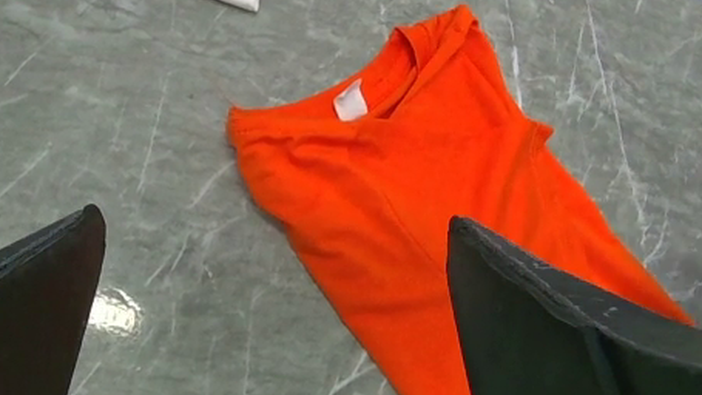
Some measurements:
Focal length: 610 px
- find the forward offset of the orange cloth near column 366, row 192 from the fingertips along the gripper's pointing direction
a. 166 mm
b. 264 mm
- a.
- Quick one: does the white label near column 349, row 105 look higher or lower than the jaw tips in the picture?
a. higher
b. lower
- a.
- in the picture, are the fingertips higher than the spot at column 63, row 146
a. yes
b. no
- b.
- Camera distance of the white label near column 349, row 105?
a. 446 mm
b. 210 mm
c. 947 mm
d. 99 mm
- a.
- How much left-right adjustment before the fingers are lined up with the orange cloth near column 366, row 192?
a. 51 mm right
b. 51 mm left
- a.
